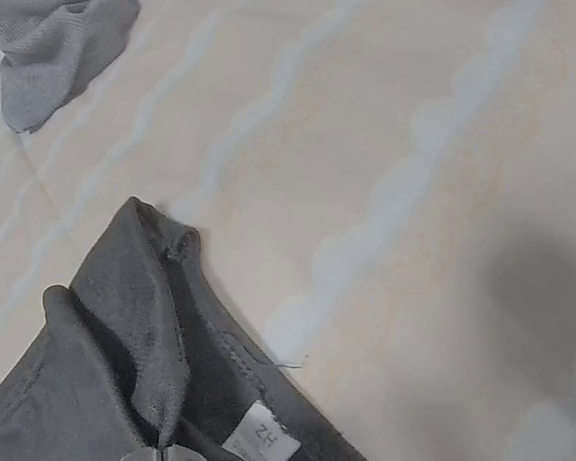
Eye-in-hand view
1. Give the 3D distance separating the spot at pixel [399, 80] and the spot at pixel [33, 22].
11 in
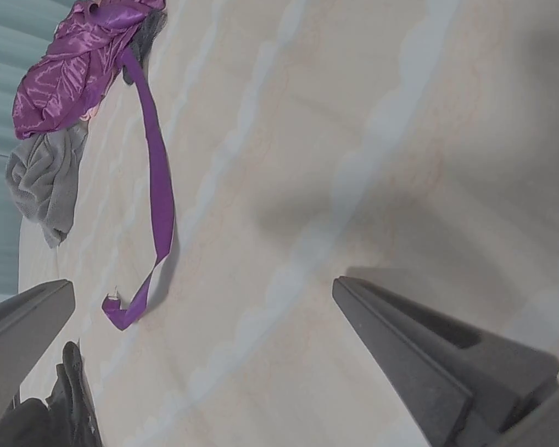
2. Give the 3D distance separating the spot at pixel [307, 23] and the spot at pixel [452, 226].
4 in
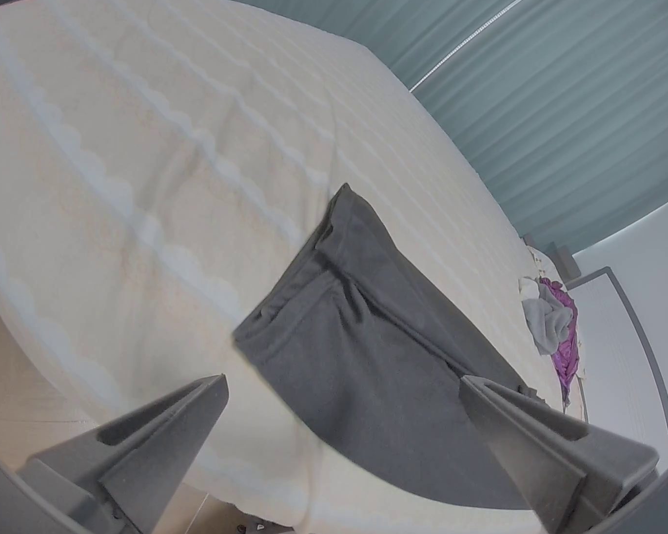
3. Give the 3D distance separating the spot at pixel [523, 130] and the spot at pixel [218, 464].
74 in
